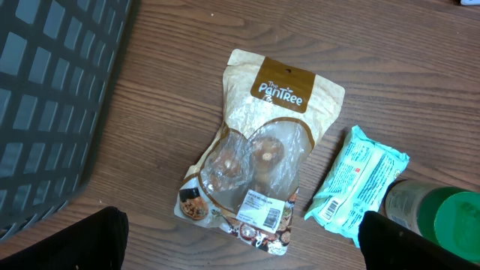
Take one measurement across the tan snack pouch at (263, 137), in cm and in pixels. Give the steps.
Actual size ≈ 21.8 cm
Endpoints: (227, 232), (291, 66)
Size in pixels = sqrt((291 - 227)^2 + (232 - 66)^2) = 178 px
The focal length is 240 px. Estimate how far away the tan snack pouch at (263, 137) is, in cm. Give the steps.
Depth = focal length * actual size / size in pixels = 240 * 21.8 / 178 = 29.4 cm
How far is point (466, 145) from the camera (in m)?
0.311
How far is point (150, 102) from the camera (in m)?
0.320
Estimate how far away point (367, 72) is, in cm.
31.8
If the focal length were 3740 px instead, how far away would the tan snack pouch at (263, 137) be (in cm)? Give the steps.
Depth = focal length * actual size / size in pixels = 3740 * 21.8 / 178 = 458.0 cm
